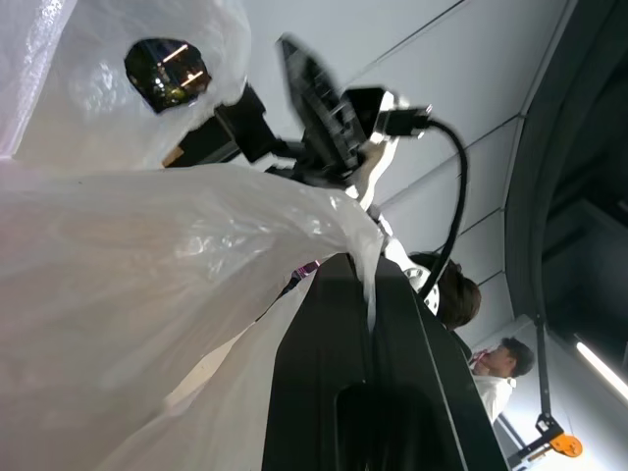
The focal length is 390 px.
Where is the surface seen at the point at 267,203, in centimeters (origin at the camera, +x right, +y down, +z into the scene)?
(-1.3, -0.9, 10.9)

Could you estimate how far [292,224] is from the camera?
0.106 m

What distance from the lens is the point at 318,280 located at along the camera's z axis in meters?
0.081

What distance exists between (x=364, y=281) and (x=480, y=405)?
0.029 metres

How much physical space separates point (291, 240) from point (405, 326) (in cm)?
4.8

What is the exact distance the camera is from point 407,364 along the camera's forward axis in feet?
0.206

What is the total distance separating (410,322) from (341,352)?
0.014 meters

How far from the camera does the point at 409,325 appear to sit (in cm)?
6.9

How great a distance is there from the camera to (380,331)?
6.8 cm

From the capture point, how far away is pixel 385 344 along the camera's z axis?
0.216ft

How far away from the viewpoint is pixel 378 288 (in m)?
0.077

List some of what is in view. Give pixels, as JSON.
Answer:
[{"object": "person", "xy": [500, 373]}]

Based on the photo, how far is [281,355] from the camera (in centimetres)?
6.6

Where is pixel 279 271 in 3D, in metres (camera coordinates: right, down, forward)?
(-0.010, 0.010, 0.114)
